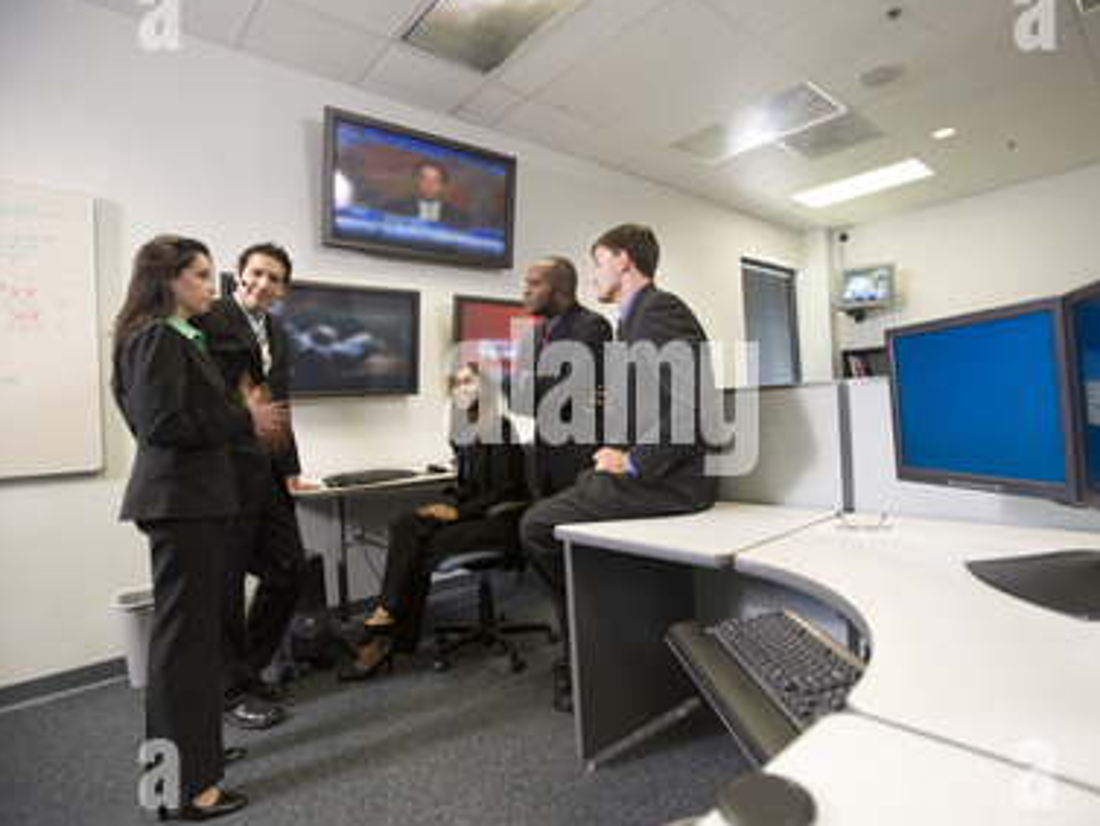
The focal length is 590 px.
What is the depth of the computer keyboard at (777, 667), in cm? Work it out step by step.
Opposite edges: (748, 614), (840, 710)
Actual size ≈ 24.0 cm
Apparent size = √((840 − 748)² + (710 − 614)²) = 133 px
Distance from the camera = focal length × actual size / apparent size = 590 × 24.0 / 133 = 106.5 cm
